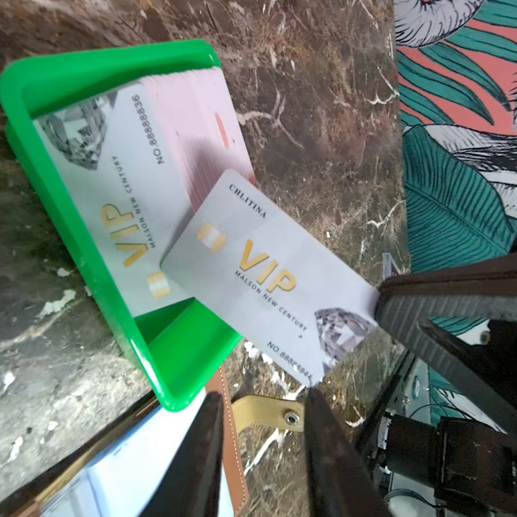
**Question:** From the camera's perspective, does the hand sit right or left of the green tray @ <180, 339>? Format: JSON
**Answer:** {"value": "right"}

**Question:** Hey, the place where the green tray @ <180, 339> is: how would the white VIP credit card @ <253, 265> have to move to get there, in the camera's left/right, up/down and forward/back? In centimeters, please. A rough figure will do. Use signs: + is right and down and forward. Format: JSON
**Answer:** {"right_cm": -4, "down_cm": 4, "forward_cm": 4}

